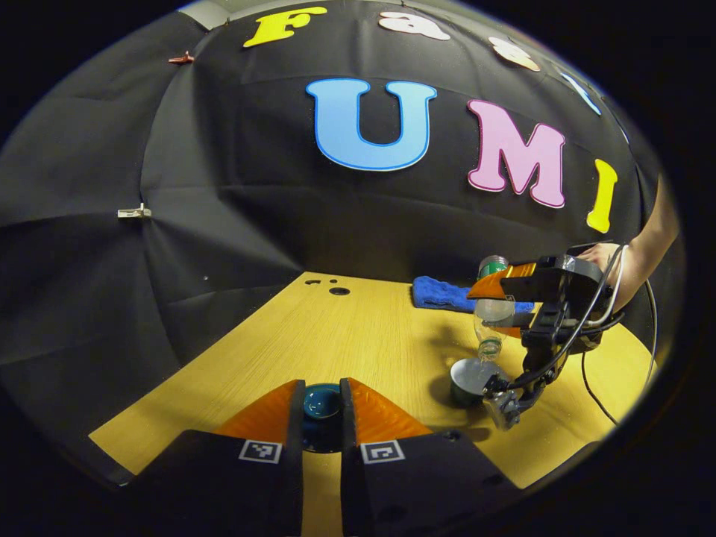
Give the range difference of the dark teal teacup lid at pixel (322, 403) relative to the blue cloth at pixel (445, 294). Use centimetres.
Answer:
-47.9 cm.
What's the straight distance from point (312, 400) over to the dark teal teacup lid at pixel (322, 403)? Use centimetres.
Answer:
0.6 cm.
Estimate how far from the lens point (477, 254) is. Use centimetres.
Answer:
62.1 cm.
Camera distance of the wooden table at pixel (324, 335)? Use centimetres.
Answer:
39.2 cm.
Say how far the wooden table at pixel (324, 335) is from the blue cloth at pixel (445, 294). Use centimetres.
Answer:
35.7 cm.
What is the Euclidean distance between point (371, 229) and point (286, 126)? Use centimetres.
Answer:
40.1 cm.
